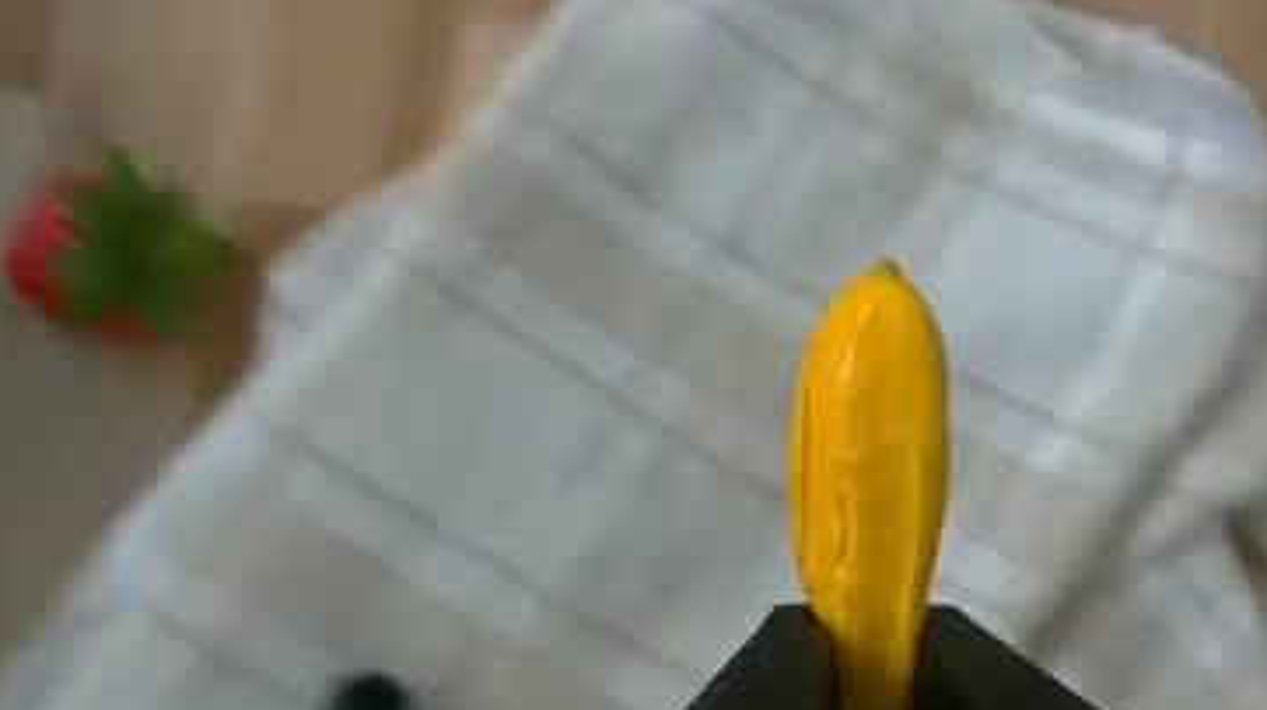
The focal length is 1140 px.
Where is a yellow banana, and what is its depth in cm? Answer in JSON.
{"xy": [869, 442], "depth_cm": 10.0}
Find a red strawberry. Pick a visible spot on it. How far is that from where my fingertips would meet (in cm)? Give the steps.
Where the fingertips would meet: pixel (885, 666), depth ≈ 11.0 cm
Red strawberry: pixel (117, 260), depth ≈ 21.7 cm
Ahead = object depth - fingertip depth = 21.7 - 11.0 = 10.7 cm
Right of the fingertips ≈ -13.8 cm
Down from the fingertips ≈ -5.9 cm
Total distance = sqrt(ahead^2 + right^2 + down^2) = sqrt(10.7^2 + (-13.8)^2 + (-5.9)^2) = 18.4 cm
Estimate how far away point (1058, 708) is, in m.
0.082
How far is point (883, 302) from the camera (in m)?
0.101
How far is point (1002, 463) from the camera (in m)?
0.230
